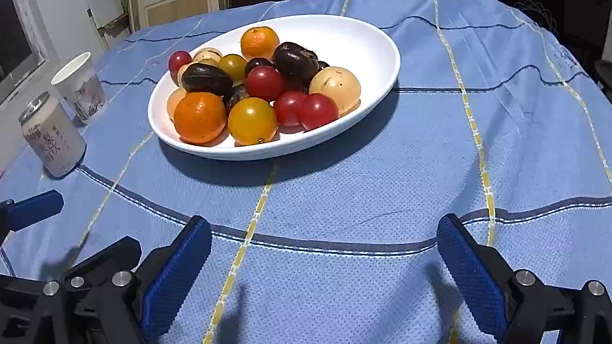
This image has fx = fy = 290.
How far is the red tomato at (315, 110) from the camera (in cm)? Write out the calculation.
Physical size: about 2.8 cm
Edges: (298, 117), (334, 103)
Apparent size = sqrt((334 - 298)^2 + (117 - 103)^2) = 39 px
Depth = focal length * physical size / apparent size = 290 * 2.8 / 39 = 20.8 cm
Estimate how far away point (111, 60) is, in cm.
47.6
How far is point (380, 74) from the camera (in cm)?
26.6
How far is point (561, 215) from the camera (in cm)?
14.6
